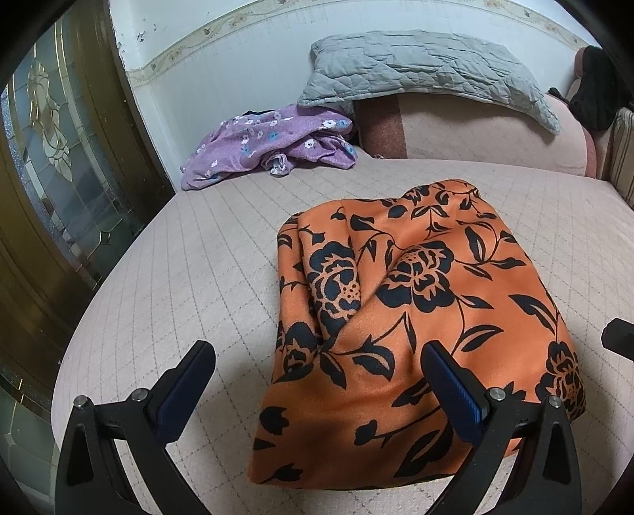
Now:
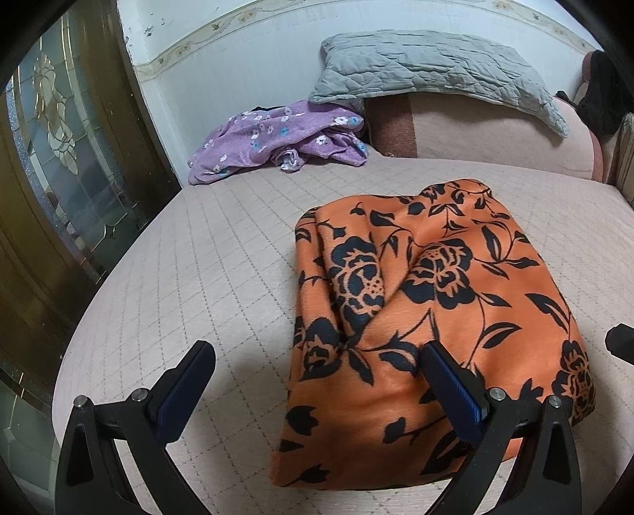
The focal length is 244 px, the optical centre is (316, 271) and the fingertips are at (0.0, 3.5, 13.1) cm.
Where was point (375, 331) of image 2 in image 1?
[349, 335]
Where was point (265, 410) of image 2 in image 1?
[251, 412]
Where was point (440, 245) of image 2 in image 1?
[419, 248]
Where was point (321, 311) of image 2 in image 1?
[300, 316]
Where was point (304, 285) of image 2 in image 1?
[284, 290]
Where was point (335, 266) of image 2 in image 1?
[313, 271]
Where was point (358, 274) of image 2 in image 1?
[334, 279]
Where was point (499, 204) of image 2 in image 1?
[486, 204]
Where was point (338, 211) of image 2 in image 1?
[319, 216]
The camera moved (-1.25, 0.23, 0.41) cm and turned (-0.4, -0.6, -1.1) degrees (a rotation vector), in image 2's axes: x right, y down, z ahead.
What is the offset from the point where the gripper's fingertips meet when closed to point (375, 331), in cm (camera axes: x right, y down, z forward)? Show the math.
Same point in image 1: (349, 335)
Lens distortion: small
Corrected for the turn = (349, 335) rotated by (0.4, 0.6, 1.1) degrees = (350, 334)
Parallax in x = 350 - 375 = -25 px
Pixels from centre = 350 - 316 = 34 px
Depth = (focal length × move right - pixels from centre × move ahead) / parallax = (244 × (-1.25) - 34 × 0.41) / (-25) = (-305 - 13.94) / (-25) = -318.94 / (-25) = 12.8 cm
Right of the camera ≈ 3.2 cm
Down from the camera ≈ 3.3 cm
From the fingertips = (right, down, depth) - fingertips = (3.2, 3.3, 12.8) - (0.0, 3.5, 13.1) = (3.2, -0.2, -0.3) cm
Would closing now pinch that exact spot? maybe
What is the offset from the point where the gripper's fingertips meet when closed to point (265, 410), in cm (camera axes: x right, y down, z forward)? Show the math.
Same point in image 1: (251, 412)
Lens distortion: too large to triangulate
Estimated depth ≈ 15.8 cm
Right of the camera ≈ -3.8 cm
Down from the camera ≈ 10.4 cm
From the fingertips = (right, down, depth) - fingertips = (-3.8, 10.4, 15.8) - (0.0, 3.5, 13.1) = (-3.8, 6.9, 2.7) cm
Would closing now pinch that exact spot? no
